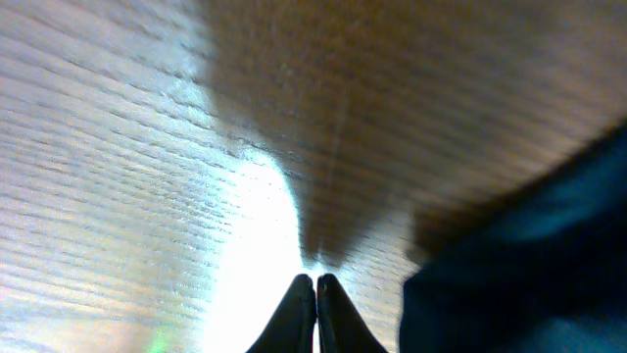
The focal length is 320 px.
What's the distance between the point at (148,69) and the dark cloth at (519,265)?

They're about 112 mm apart.

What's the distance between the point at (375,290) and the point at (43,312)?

They're about 133 mm apart.

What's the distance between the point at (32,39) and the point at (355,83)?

They're about 63 mm apart.

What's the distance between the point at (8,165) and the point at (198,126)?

They're about 54 mm apart.

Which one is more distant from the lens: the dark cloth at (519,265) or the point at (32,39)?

The dark cloth at (519,265), it's more distant.

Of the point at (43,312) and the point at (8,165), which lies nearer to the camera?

It's the point at (8,165).

